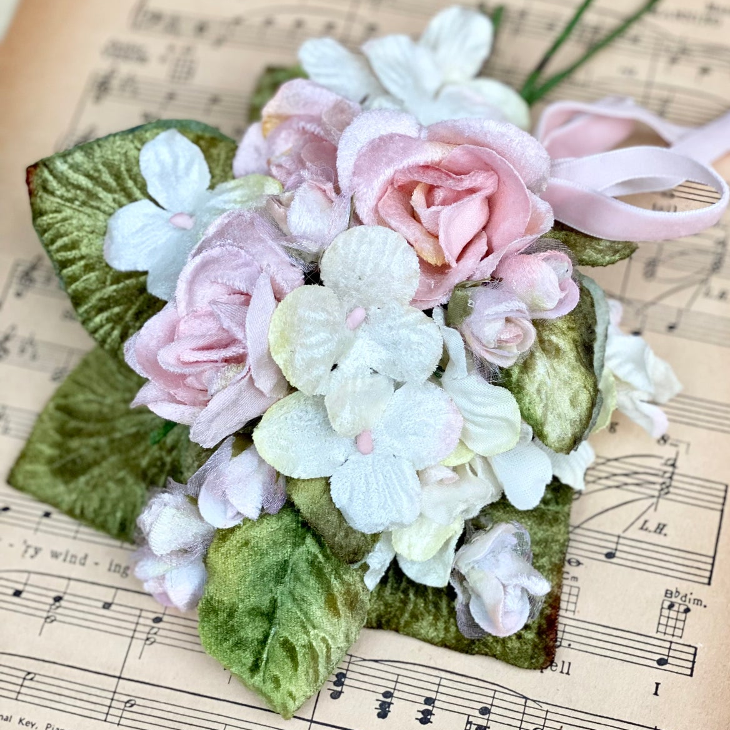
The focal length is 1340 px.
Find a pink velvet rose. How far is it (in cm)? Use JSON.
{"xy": [217, 332], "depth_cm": 29.2}
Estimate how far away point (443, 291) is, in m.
0.295
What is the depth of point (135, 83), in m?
0.415
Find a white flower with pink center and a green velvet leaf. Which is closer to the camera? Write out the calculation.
White flower with pink center: pixel (364, 445), depth ≈ 29.1 cm
Green velvet leaf: pixel (87, 213), depth ≈ 32.5 cm
Compare the depths: 29.1 < 32.5
Answer: white flower with pink center
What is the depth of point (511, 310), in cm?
28.8
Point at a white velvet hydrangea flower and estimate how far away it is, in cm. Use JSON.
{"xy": [421, 71], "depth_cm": 35.2}
